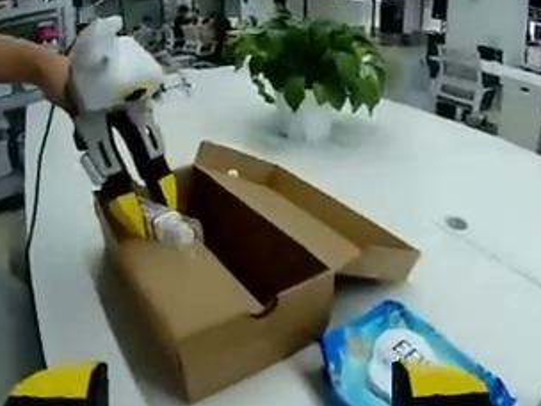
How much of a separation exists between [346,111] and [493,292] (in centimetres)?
83.8

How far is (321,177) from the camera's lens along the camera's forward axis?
70.9 centimetres

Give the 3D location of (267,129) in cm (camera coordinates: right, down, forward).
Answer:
(-0.6, -19.4, 97.4)

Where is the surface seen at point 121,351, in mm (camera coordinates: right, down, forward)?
(-150, 153, 341)

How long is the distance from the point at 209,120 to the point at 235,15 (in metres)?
5.953

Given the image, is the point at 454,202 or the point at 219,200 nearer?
the point at 219,200

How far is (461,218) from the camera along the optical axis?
0.577m

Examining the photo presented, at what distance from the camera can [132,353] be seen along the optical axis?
1.114ft

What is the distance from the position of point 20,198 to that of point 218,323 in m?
2.736

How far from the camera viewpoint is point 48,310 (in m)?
0.379

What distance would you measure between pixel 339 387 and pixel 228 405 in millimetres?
97

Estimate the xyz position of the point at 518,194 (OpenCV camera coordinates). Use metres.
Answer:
(0.515, -0.016, 0.655)

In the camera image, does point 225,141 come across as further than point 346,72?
Yes

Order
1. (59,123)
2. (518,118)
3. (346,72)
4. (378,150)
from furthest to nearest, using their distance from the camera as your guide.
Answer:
1. (518,118)
2. (59,123)
3. (378,150)
4. (346,72)

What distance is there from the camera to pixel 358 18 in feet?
18.633

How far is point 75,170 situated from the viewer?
0.748m

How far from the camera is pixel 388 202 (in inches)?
24.55

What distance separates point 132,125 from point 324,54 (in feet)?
1.763

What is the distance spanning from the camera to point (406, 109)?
3.898 feet

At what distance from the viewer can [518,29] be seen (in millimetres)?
4074

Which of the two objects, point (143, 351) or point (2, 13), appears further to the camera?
point (2, 13)

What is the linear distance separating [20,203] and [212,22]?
486.7 centimetres

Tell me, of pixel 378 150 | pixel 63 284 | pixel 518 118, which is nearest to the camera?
pixel 63 284
